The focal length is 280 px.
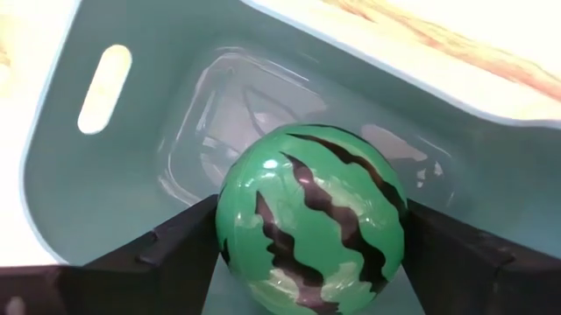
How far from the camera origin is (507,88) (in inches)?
4.51

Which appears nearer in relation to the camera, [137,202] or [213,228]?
[213,228]

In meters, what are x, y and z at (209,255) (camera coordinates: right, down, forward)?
(-0.023, 0.030, 0.089)

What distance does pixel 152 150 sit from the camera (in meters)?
0.144

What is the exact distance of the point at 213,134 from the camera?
0.445 ft

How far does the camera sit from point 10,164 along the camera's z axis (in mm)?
160

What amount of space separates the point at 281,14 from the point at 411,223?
0.335 feet

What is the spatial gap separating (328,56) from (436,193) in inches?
3.01

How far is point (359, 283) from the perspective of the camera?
0.256 ft

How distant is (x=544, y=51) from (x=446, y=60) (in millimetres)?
36

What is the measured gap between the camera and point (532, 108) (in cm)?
11.4

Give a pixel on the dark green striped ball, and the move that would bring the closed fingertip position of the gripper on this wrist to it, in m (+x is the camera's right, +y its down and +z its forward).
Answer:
(312, 218), offset (-0.002, -0.004, -0.034)

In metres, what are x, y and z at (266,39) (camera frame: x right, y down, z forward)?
(-0.008, -0.055, 0.129)

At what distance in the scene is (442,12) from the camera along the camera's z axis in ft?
0.381

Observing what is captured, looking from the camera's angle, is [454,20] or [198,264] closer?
[198,264]

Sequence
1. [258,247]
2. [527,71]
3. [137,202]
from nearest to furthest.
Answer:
[258,247], [527,71], [137,202]

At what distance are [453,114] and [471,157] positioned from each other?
0.065ft

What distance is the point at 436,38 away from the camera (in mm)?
117
